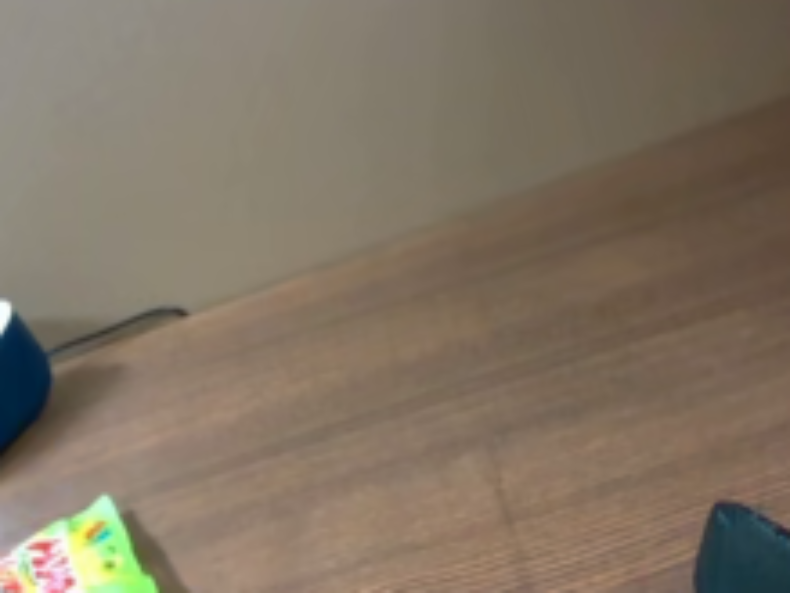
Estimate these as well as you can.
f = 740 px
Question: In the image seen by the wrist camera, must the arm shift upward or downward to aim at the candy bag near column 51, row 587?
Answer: Down

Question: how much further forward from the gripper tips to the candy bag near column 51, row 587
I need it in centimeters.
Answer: About 17.9 cm

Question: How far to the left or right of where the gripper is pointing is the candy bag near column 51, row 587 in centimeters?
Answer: Left: 13.7 cm

